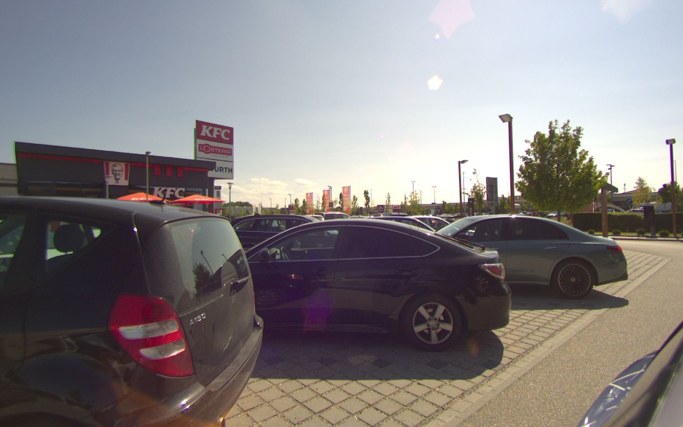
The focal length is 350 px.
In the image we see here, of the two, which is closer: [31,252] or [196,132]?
[31,252]

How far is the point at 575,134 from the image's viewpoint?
1457 cm

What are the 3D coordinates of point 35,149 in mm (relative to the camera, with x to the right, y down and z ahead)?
(-22764, -4545, 25926)

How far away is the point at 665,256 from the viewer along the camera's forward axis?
40.4 feet

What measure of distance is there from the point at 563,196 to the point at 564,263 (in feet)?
31.4

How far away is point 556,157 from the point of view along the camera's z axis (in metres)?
15.3

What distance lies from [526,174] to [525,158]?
3.02 feet

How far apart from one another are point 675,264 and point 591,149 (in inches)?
213

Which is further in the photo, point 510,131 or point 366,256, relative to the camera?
point 510,131

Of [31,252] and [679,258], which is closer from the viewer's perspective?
[31,252]

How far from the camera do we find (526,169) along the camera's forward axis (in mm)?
15267

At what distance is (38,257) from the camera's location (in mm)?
1695

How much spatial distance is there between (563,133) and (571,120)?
0.60 metres

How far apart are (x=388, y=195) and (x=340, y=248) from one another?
44.9m

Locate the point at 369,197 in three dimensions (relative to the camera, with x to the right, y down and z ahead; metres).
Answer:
(5.34, -2.81, 67.27)

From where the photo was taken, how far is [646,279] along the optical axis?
8.03 metres

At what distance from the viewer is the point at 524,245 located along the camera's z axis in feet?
21.3

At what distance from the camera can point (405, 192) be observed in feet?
189

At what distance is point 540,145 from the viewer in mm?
15408

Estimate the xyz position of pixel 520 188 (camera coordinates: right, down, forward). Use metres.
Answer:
(8.19, -1.10, 16.32)

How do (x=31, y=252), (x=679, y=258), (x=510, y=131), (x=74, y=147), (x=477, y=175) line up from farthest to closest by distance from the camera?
(x=477, y=175) > (x=74, y=147) > (x=510, y=131) > (x=679, y=258) > (x=31, y=252)

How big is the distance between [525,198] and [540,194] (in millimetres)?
1130

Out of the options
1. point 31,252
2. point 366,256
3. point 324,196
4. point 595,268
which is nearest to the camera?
point 31,252
